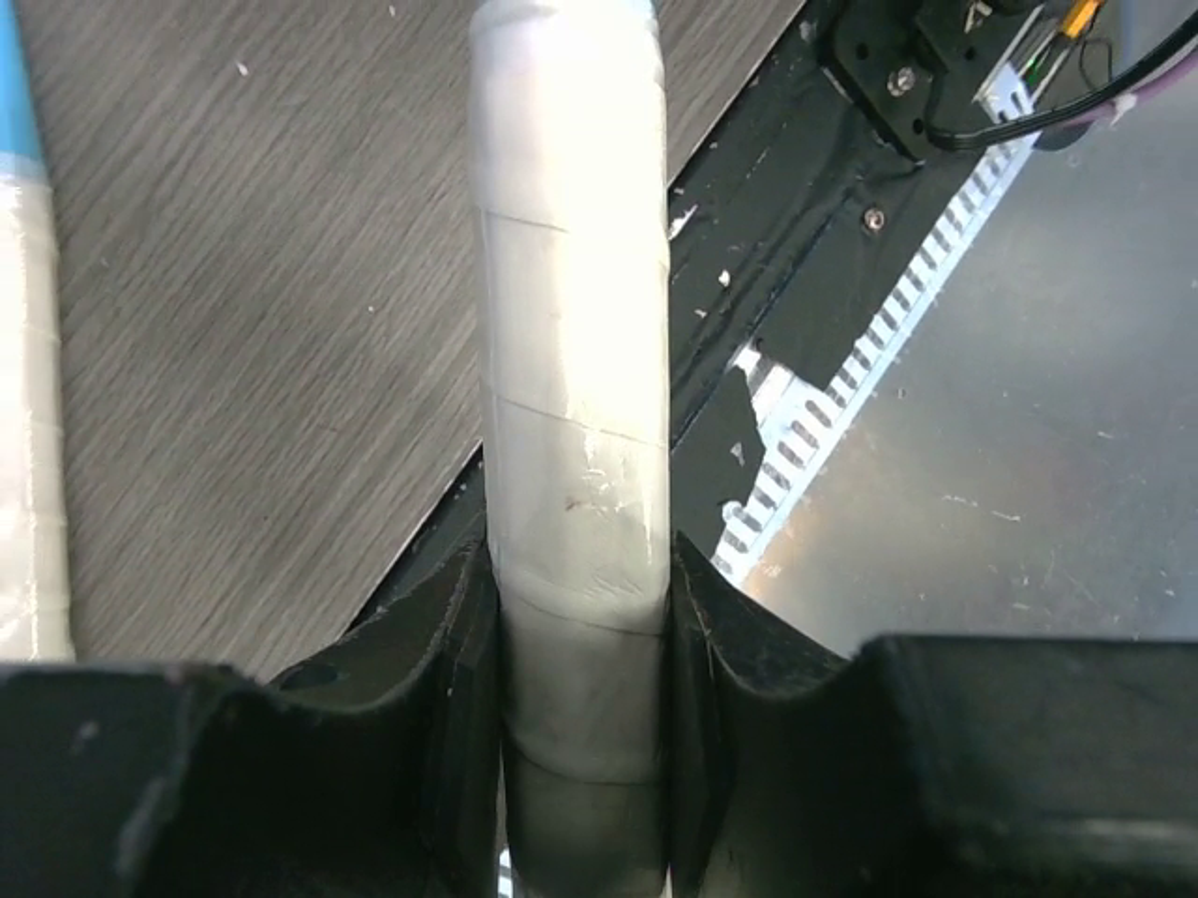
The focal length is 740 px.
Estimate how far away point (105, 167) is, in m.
0.208
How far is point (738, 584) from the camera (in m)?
0.318
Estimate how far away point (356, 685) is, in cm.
7.2
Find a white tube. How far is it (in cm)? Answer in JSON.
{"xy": [568, 94], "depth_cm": 9.5}
